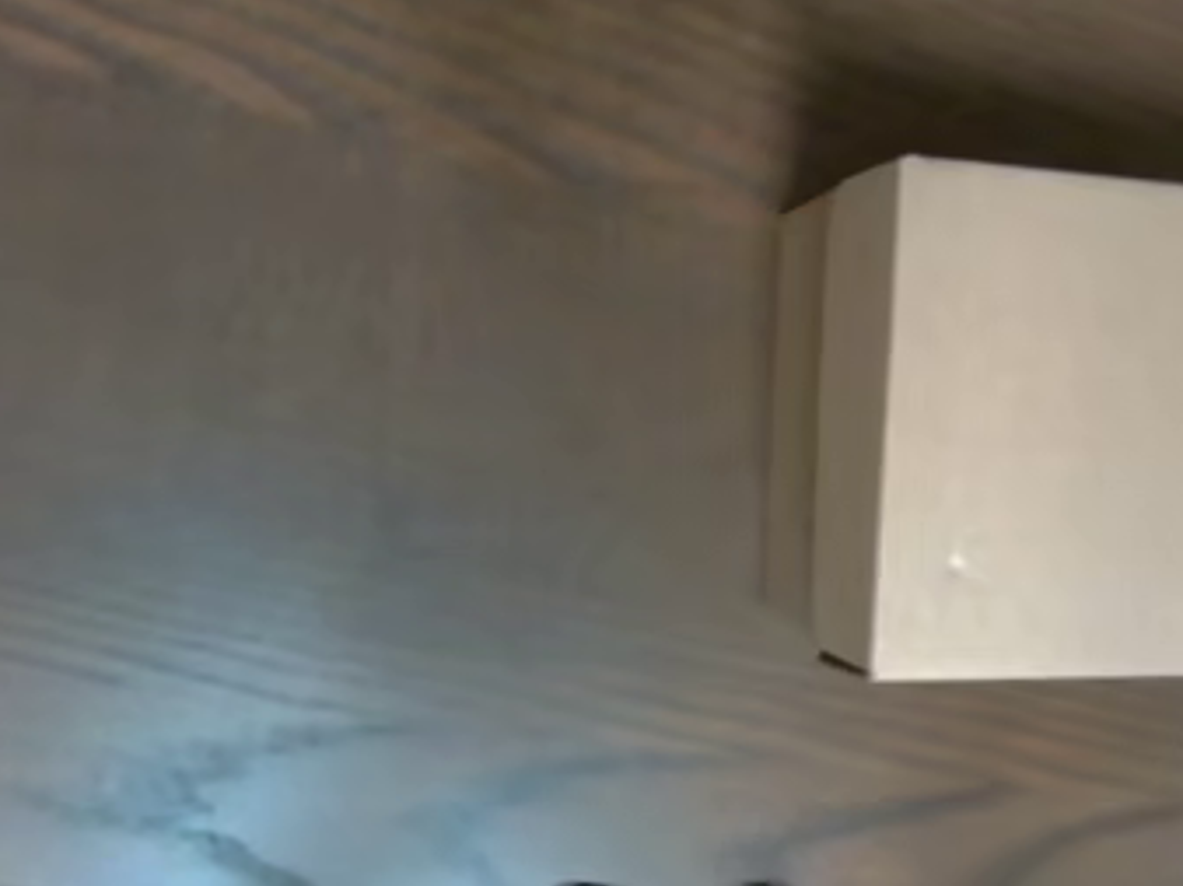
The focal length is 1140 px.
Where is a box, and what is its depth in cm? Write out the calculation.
Pixel: (1132, 397)
Endpoints: (1101, 675), (1149, 183)
Size in pixels = √((1149 - 1101)² + (675 - 183)²) = 494 px
Real size ≈ 13.3 cm
Depth = focal length × real size / size in pixels = 1140 × 13.3 / 494 = 30.7 cm
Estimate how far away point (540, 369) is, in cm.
37.0
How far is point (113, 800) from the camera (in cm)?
35.4
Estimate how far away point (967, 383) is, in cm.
29.4
